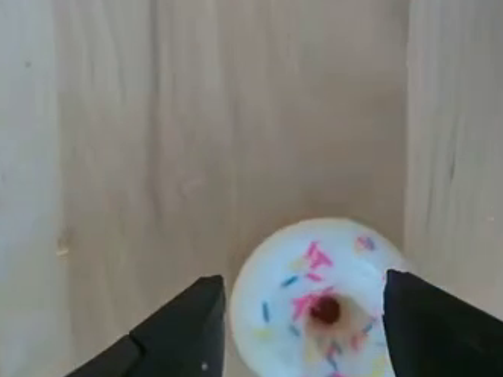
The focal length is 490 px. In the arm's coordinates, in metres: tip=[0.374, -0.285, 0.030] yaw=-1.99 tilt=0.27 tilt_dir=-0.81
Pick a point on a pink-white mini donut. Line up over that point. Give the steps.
Pink-white mini donut: at (315, 315)
Where the gripper would land: (287, 267)
Gap right in the picture ≈ 0.008 m
Gap up in the picture ≈ -0.013 m
Picture right, in the arm's axes = (cos(yaw), sin(yaw)) = (cos(-1.99), sin(-1.99)) = (-0.407, -0.913)
Picture up, in the arm's axes = (-sin(yaw), cos(yaw)) = (0.913, -0.407)
Move = gap right × picture right + gap up × picture up = 0.008 × (-0.407, -0.913) + (-0.013) × (0.913, -0.407) = (-0.015, -0.002) m
Target = tip + move = (0.374, -0.285) + (-0.015, -0.002) = (0.359, -0.287) m
Length of the move = √((-0.015)² + (-0.002)²) = 0.015 m
Already lined up (within 0.02 m)? 0.015 < 0.02, so yes
